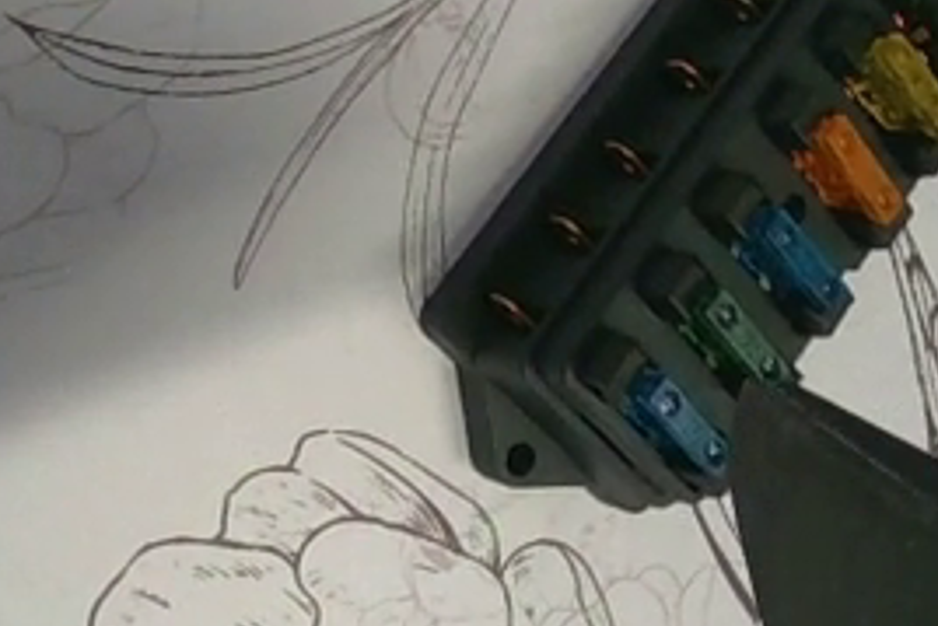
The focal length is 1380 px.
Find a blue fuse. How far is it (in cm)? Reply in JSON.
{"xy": [775, 250], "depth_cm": 19.6}
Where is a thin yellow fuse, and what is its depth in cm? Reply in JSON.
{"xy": [897, 85], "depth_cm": 20.8}
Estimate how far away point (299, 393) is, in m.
0.20
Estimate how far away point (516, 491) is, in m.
0.22
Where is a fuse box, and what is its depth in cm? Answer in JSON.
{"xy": [666, 260], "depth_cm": 19.4}
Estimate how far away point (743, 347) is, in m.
0.19
